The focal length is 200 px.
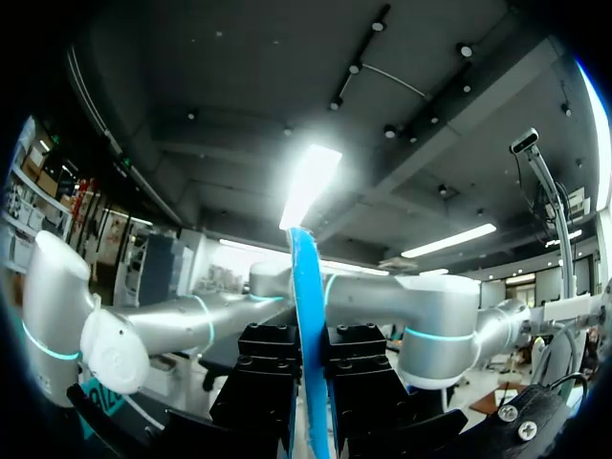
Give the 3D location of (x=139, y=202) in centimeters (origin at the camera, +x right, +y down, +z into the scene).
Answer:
(-393.0, -74.5, 330.0)

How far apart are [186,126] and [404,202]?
306.3 cm

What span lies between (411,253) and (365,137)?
2.69 meters

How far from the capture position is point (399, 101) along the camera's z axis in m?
1.38

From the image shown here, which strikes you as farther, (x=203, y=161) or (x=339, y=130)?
(x=203, y=161)

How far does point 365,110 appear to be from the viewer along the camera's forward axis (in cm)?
157.4

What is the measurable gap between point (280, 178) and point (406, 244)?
3.00m

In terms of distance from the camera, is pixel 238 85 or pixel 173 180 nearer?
pixel 238 85

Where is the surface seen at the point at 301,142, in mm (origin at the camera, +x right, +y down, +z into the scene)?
(-116, -1053, 2122)

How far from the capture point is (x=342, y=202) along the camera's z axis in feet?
10.11

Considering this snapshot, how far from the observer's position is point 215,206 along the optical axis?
12.835ft

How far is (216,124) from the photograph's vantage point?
1.93 metres

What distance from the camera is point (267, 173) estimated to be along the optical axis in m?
2.66

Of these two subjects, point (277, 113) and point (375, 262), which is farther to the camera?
point (375, 262)

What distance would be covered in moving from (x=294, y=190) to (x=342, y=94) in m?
1.36

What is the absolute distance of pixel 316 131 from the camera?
6.371 ft

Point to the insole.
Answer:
(306, 316)

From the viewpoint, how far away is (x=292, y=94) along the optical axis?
5.008 feet
